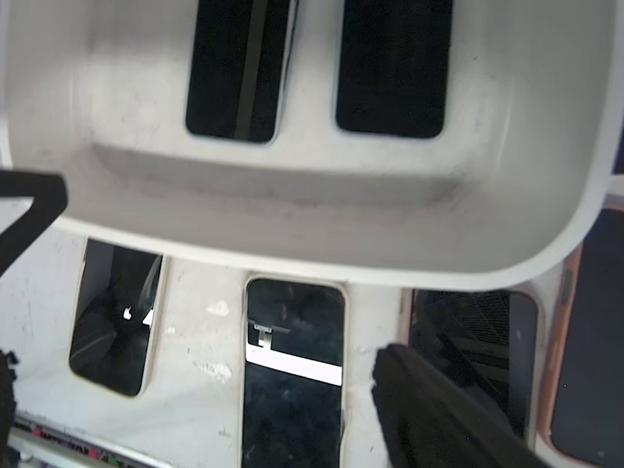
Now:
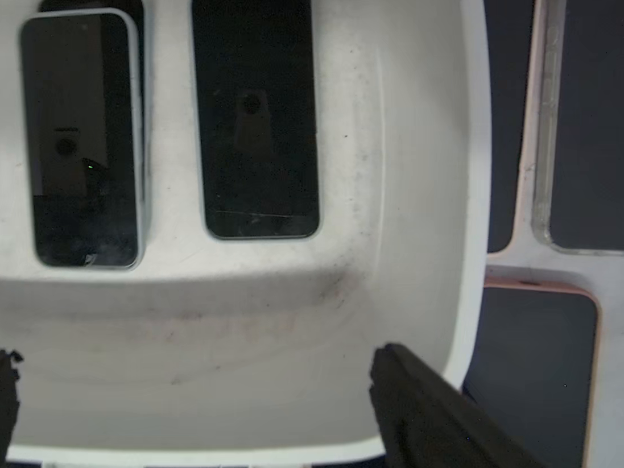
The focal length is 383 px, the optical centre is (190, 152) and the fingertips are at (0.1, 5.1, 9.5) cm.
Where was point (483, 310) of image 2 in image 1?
[600, 223]
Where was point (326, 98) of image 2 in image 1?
[461, 24]
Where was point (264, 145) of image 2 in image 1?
[398, 59]
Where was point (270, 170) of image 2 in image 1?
[401, 82]
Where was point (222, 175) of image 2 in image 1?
[356, 81]
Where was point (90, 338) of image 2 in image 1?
[216, 205]
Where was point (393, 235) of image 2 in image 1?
[513, 148]
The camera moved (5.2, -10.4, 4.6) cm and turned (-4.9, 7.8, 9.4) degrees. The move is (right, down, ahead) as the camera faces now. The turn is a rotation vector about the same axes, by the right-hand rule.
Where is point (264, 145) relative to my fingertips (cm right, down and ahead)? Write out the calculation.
In image 1: (398, 59)
Lens distortion: small
With the camera's turn undone = (398, 59) rotated by (4.9, -7.8, -9.4) degrees = (320, 2)
Disparity in y = 2 - 145 = -143 px
Pixels from centre = 2 - 152 = -150 px
Depth = (focal length * move down - pixels from centre * move ahead) / disparity = (383 * (-10.4) - (-150) * 4.6) / (-143) = (-3983.2 - (-690)) / (-143) = -3293.2 / (-143) = 23.0 cm
Right of the camera = (x - centre x) * depth / focal length = (264 - 190) * 23.0 / 383 = 4.4 cm
Down from the camera = (y - centre y) * depth / focal length = (145 - 152) * 23.0 / 383 = -0.4 cm
Offset = (right, down, depth) - fingertips = (4.4, -0.4, 23.0) - (0.1, 5.1, 9.5) = (4.3, -5.5, 13.5) cm
Between the fingers? no
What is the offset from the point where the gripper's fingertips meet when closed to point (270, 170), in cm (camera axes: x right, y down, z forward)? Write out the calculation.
In image 1: (401, 82)
Lens distortion: small
With the camera's turn undone = (401, 82) rotated by (4.9, -7.8, -9.4) degrees = (325, 25)
Disparity in y = 25 - 170 = -145 px
Pixels from centre = 25 - 152 = -127 px
Depth = (focal length * move down - pixels from centre * move ahead) / disparity = (383 * (-10.4) - (-127) * 4.6) / (-145) = (-3983.2 - (-584.2)) / (-145) = -3399 / (-145) = 23.4 cm
Right of the camera = (x - centre x) * depth / focal length = (270 - 190) * 23.4 / 383 = 4.9 cm
Down from the camera = (y - centre y) * depth / focal length = (170 - 152) * 23.4 / 383 = 1.1 cm
Offset = (right, down, depth) - fingertips = (4.9, 1.1, 23.4) - (0.1, 5.1, 9.5) = (4.8, -4.0, 13.9) cm
Between the fingers? no
